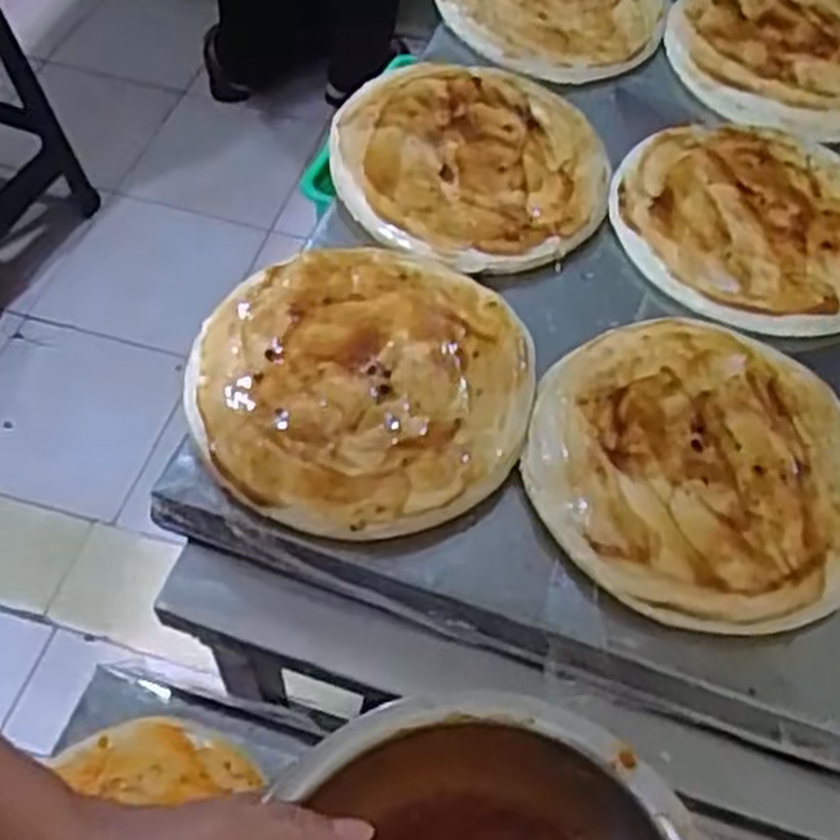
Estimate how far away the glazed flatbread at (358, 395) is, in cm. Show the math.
Endpoints: (182, 395), (535, 395)
Actual span ≈ 21.1 cm
Apparent span = 535 - 182 = 353 px
Focal length ≈ 990 px
Depth = focal length · actual span / apparent span = 990 · 21.1 / 353 = 59.2 cm
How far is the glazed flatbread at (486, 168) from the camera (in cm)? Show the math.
Endpoints: (330, 168), (610, 168)
Actual span ≈ 20.3 cm
Apparent span = 610 - 330 = 280 px
Depth = focal length · actual span / apparent span = 990 · 20.3 / 280 = 71.8 cm
